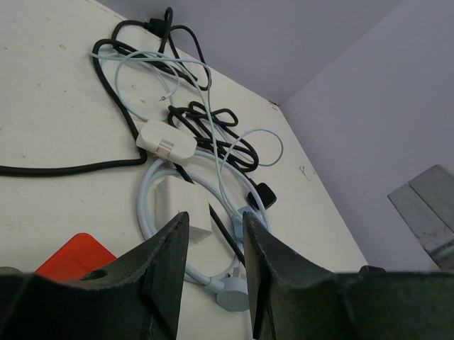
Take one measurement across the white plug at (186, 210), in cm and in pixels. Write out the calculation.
True span ~ 6.0 cm
Edges: (155, 198), (209, 219)
Span in pixels = sqrt((209 - 155)**2 + (219 - 198)**2) = 58 px
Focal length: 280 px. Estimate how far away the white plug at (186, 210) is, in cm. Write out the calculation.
Depth = focal length * true span / span in pixels = 280 * 6.0 / 58 = 29.0 cm
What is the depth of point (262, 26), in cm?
62.1
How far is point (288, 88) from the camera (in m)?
0.846
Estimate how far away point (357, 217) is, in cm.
72.3
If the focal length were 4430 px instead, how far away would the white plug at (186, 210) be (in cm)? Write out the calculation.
Depth = focal length * true span / span in pixels = 4430 * 6.0 / 58 = 458.3 cm
